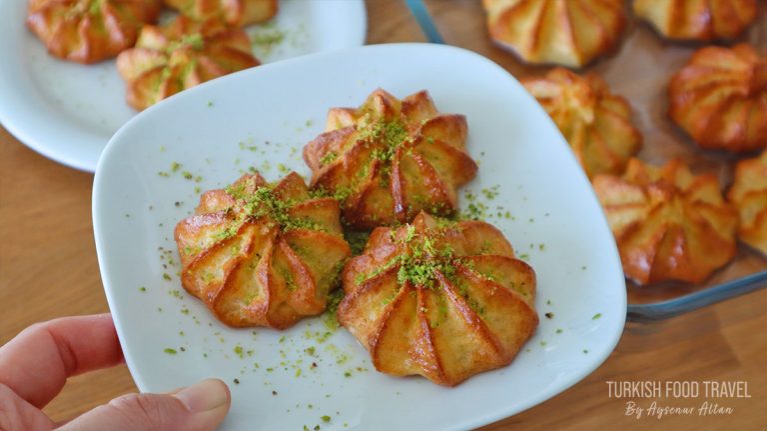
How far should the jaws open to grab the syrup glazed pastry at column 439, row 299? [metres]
Probably around 0.068 m.
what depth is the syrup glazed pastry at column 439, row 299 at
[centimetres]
Maybe 46.3 cm.
